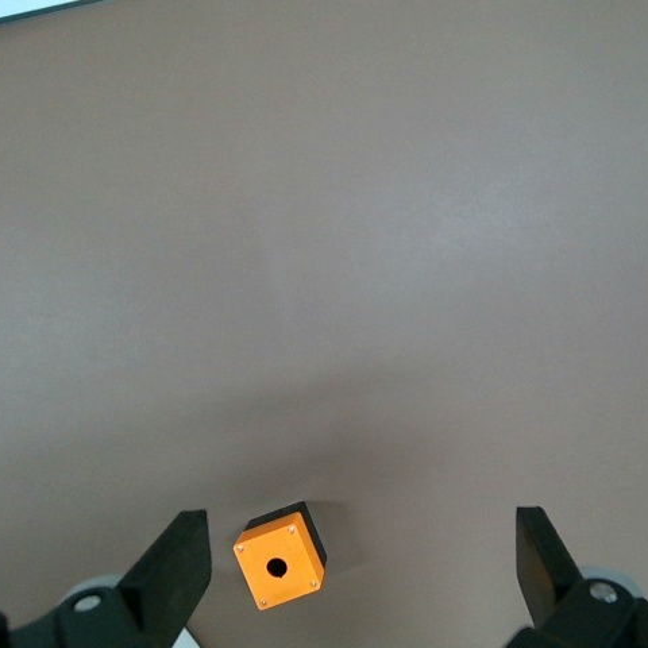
[request] need width of the orange box at pixel x=278, y=550
[reply] The orange box at pixel x=278, y=550: about 88mm.
[request] What's the camera's distance to the orange box at pixel x=278, y=550?
[reply] Approximately 551mm.
